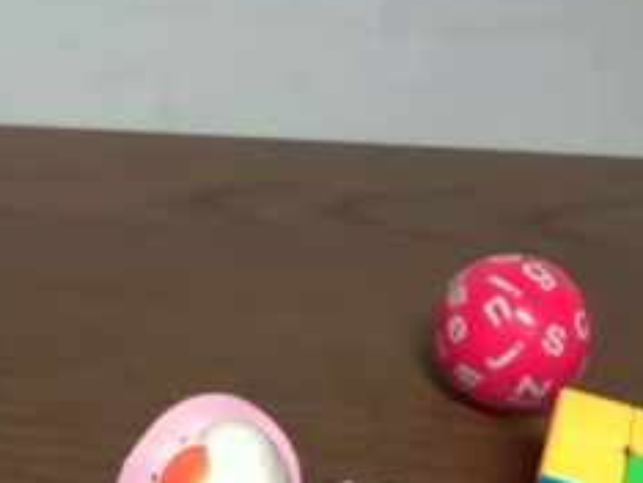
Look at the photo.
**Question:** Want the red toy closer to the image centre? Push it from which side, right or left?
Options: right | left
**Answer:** right

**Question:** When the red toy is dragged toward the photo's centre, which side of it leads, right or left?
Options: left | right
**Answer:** left

